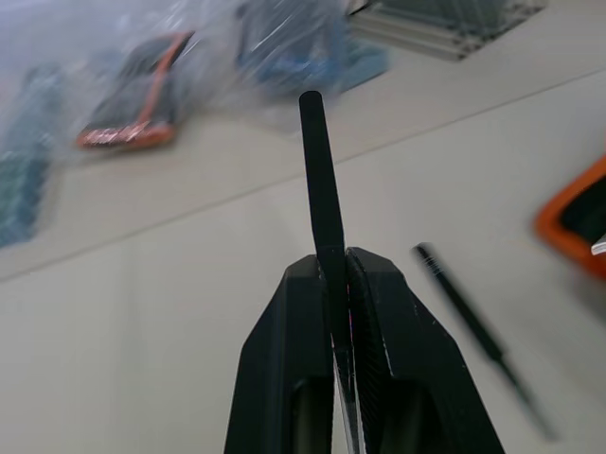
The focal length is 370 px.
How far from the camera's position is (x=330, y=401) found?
0.061 m

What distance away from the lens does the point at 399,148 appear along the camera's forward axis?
263 millimetres

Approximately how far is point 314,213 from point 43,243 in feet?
0.754

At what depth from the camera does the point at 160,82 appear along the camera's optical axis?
328 mm

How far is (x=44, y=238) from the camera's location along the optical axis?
24.9 cm

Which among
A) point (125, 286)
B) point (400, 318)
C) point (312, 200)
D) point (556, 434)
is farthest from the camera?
point (125, 286)

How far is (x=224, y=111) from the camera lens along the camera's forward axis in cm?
32.6

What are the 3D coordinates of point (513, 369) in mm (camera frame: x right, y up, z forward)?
(86, -59, 151)

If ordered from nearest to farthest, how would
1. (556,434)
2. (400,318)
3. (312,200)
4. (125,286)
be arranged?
1. (400,318)
2. (312,200)
3. (556,434)
4. (125,286)

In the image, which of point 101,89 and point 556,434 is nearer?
point 556,434

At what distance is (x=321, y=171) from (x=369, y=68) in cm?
26.6

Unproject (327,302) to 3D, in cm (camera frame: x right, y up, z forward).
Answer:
(0.5, -1.4, 7.1)

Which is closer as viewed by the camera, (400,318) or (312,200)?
(400,318)

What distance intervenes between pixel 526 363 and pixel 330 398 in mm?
130

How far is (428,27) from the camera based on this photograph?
38.7cm

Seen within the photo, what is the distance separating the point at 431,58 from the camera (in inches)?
13.49

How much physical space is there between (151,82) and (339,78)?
17.3 centimetres

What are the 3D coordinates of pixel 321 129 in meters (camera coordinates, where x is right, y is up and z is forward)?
(0.005, 0.028, 0.111)

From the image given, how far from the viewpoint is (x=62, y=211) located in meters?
0.267

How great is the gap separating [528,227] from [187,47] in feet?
1.062

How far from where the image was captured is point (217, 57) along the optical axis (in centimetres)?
33.9

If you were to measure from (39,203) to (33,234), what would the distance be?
0.111 ft
